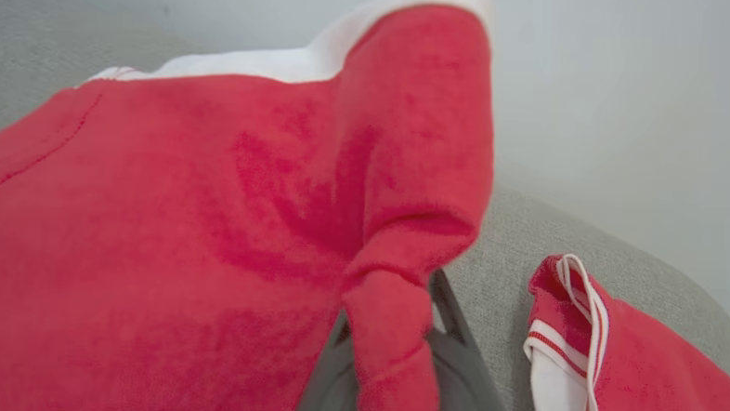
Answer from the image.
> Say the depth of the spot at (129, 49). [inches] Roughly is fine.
~11 inches.
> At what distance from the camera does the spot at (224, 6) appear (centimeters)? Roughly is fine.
~41 centimeters.
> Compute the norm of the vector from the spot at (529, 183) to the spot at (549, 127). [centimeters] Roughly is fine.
~7 centimeters.
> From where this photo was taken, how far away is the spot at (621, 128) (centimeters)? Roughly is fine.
~39 centimeters.
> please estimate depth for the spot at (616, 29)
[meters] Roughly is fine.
~0.34 meters.
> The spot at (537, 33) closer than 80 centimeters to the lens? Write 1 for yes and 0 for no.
1
